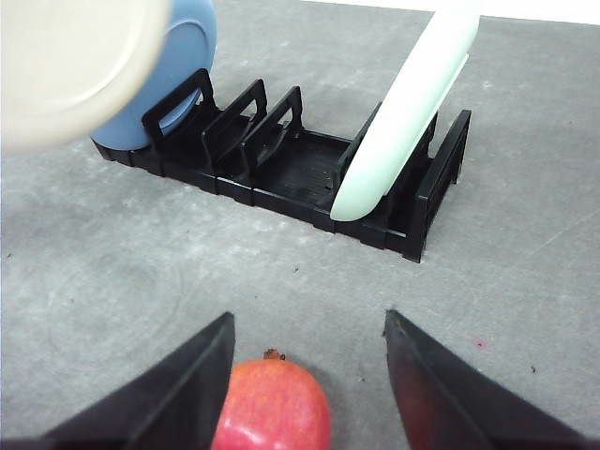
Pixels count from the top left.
Operator: What's the z-distance of pixel 189,30 from the camera? Use centimeters.
Robot: ~43.8 centimetres
Operator: What's the 3D distance pixel 189,30 to pixel 206,131? Use centimeters.
Robot: ~12.4 centimetres
Operator: Estimate the camera's range to pixel 420,172. Use centimeters.
Robot: ~38.5 centimetres
Operator: From the camera's point of view, which is nearer: pixel 421,160 or pixel 488,430?
Robot: pixel 488,430
Operator: Checking: how far is pixel 206,131 from my camera right now? Use centimeters.
Robot: ~39.5 centimetres
Operator: Pixel 262,289 and pixel 412,309: distance? Use centimeters.
Robot: ~12.6 centimetres
Operator: Please report the distance between the lens and pixel 412,309. Use centimeters.
Robot: ~33.7 centimetres
Operator: How far away from the viewer does pixel 262,289 sit? Use centimeters.
Robot: ~36.7 centimetres
